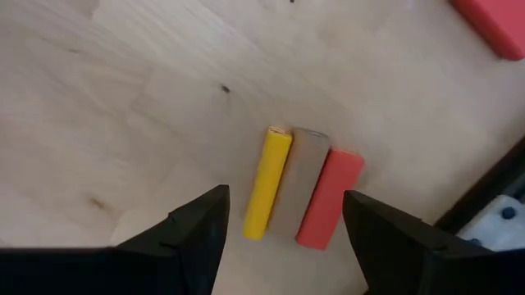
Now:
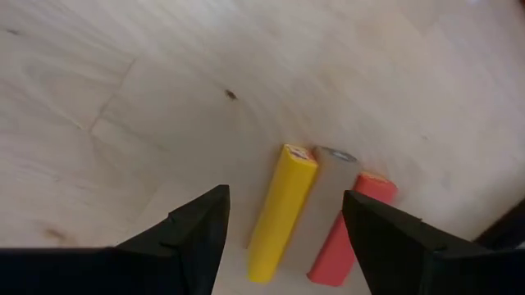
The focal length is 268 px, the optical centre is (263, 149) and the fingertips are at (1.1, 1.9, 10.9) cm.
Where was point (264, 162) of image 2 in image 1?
[254, 142]
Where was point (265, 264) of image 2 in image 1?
[255, 223]
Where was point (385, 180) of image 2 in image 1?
[353, 152]
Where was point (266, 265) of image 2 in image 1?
[256, 225]
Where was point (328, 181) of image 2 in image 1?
[304, 153]
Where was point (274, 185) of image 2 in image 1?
[261, 159]
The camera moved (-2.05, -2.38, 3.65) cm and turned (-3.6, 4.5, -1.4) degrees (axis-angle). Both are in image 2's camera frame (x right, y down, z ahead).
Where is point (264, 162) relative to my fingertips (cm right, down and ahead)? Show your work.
In image 1: (254, 142)
Lens distortion: small
Corrected for the turn = (254, 142) rotated by (3.6, -4.5, 1.4) degrees = (233, 125)
Disparity in y = 125 - 162 = -37 px
Pixels from centre = 125 - 149 = -24 px
Depth = (focal length * move down - pixels from centre * move ahead) / disparity = (268 * (-2.38) - (-24) * 3.65) / (-37) = (-637.84 - (-87.6)) / (-37) = -550.24 / (-37) = 14.9 cm
Right of the camera = (x - centre x) * depth / focal length = (264 - 263) * 14.9 / 268 = 0.1 cm
Down from the camera = (y - centre y) * depth / focal length = (162 - 149) * 14.9 / 268 = 0.7 cm
From the fingertips = (right, down, depth) - fingertips = (0.1, 0.7, 14.9) - (1.1, 1.9, 10.9) = (-1.0, -1.2, 4.0) cm
Between the fingers? no
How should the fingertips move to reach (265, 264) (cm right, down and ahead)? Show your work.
In image 1: (255, 223)
Lens distortion: small
Corrected for the turn = (255, 223) rotated by (3.6, -4.5, 1.4) degrees = (233, 205)
Disparity in y = 205 - 264 = -59 px
Pixels from centre = 205 - 149 = 56 px
Depth = (focal length * move down - pixels from centre * move ahead) / disparity = (268 * (-2.38) - 56 * 3.65) / (-59) = (-637.84 - 204.4) / (-59) = -842.24 / (-59) = 14.3 cm
Right of the camera = (x - centre x) * depth / focal length = (265 - 263) * 14.3 / 268 = 0.1 cm
Down from the camera = (y - centre y) * depth / focal length = (264 - 149) * 14.3 / 268 = 6.1 cm
From the fingertips = (right, down, depth) - fingertips = (0.1, 6.1, 14.3) - (1.1, 1.9, 10.9) = (-1.0, 4.2, 3.4) cm
Between the fingers? no
